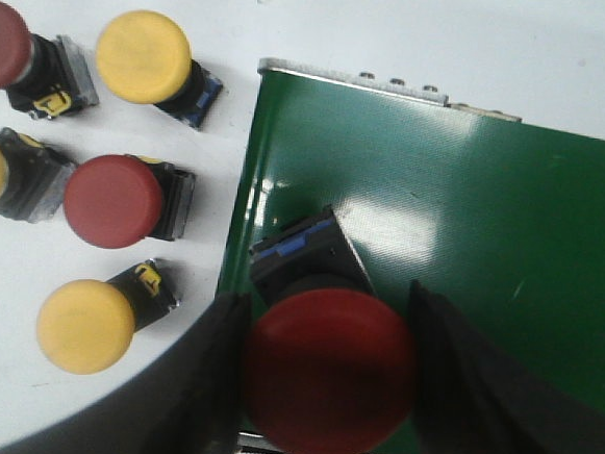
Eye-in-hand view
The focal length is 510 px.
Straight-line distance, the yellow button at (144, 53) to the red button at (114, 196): fifty-eight millimetres.
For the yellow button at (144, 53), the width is thirty-seven millimetres.
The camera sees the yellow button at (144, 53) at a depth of two hundred six millimetres.
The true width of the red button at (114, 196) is thirty-eight millimetres.
